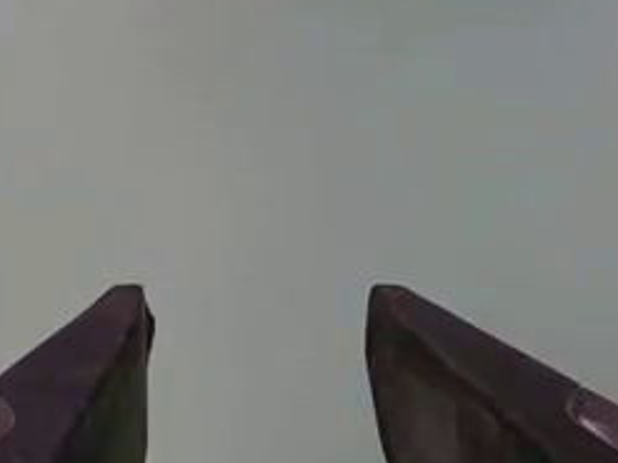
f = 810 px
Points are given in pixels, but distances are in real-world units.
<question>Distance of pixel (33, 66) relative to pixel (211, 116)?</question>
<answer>8.3 cm</answer>
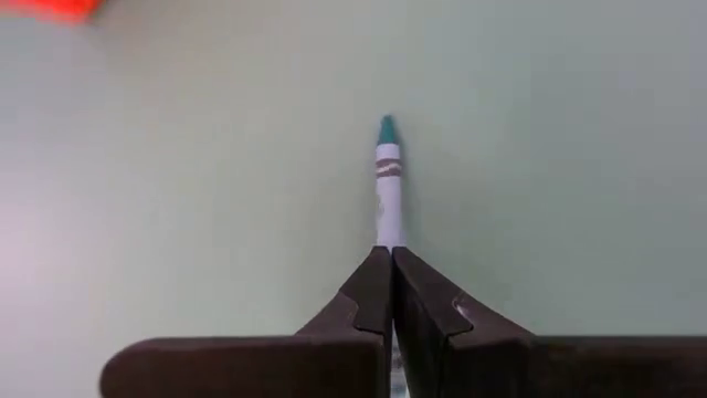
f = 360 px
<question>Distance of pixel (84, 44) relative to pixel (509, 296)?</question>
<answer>24.4 cm</answer>
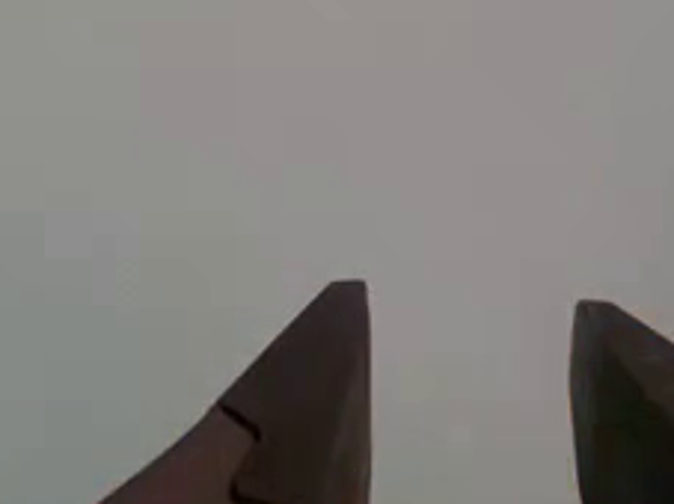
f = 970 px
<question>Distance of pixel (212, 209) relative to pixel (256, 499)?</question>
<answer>15.4 cm</answer>
